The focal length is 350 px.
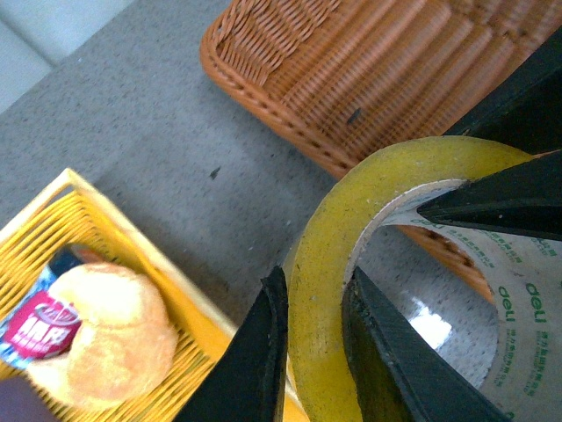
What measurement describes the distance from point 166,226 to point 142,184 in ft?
0.15

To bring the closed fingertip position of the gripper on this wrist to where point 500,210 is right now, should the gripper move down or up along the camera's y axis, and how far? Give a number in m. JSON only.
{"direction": "up", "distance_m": 0.020}

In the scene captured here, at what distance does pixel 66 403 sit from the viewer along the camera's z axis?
212mm

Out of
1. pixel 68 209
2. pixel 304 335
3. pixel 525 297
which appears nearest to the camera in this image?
pixel 304 335

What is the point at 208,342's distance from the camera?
22.8cm

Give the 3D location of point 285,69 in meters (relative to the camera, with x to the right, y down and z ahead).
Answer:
(0.005, -0.127, 0.303)

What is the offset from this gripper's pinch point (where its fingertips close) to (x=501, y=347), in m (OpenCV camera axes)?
(0.071, 0.030, 0.026)

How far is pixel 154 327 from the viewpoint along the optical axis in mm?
213

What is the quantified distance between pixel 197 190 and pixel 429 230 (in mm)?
185

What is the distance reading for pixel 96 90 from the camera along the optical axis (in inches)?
13.19

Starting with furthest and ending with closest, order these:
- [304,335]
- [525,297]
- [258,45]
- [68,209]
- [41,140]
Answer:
[41,140], [258,45], [68,209], [525,297], [304,335]

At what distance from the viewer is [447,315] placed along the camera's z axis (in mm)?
250

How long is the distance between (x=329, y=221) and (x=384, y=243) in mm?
192

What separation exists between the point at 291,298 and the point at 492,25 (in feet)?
1.10

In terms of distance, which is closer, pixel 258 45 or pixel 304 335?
pixel 304 335

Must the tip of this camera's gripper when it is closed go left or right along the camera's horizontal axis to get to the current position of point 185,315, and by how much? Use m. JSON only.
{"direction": "left", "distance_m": 0.071}

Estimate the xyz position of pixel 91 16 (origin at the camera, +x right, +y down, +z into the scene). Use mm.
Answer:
(-188, -199, 345)

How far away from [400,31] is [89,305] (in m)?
0.32

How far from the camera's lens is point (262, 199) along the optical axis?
0.29 m

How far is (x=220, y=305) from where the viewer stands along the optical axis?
26.7 centimetres

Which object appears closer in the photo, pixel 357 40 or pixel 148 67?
pixel 357 40

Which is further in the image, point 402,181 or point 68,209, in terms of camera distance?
point 68,209

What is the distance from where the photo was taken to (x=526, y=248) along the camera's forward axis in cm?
11.8

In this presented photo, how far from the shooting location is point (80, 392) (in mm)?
207

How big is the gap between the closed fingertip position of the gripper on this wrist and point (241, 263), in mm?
178

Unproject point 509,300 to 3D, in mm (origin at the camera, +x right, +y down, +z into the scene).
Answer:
(85, 31, 129)

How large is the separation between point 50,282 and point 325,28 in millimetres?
295
